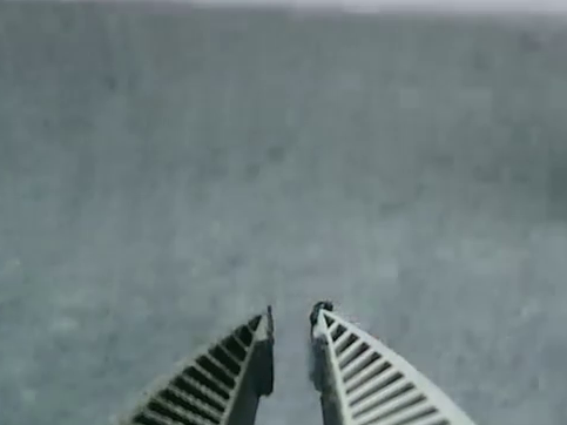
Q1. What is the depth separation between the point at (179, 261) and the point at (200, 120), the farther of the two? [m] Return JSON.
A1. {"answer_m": 0.069}

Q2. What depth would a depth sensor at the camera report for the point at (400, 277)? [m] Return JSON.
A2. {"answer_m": 0.254}

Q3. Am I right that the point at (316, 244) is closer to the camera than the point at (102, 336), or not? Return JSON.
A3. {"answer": false}

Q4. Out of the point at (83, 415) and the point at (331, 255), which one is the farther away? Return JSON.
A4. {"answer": "point at (331, 255)"}

